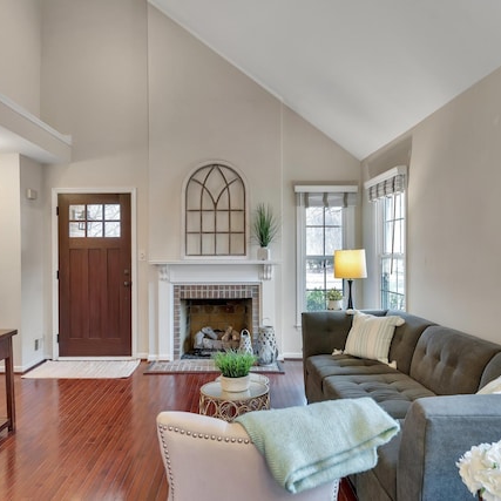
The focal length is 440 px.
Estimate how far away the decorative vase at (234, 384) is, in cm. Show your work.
Edge pixels: (220, 384), (250, 382)
Actual size ≈ 17.4 cm
Apparent size = sqrt((250 - 220)^2 + (384 - 382)^2) = 30 px
Depth = focal length * actual size / apparent size = 440 * 17.4 / 30 = 255.2 cm
